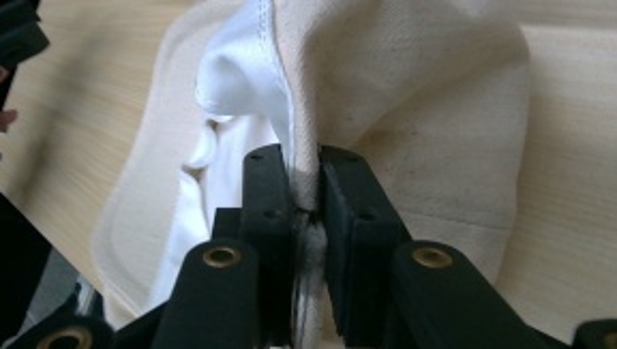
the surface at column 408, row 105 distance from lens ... 14.4 centimetres
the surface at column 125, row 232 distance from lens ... 30.4 centimetres
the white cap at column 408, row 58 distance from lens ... 12.1 centimetres
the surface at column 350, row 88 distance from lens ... 11.8 centimetres
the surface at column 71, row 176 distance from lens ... 38.0 centimetres
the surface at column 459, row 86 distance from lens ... 15.1 centimetres
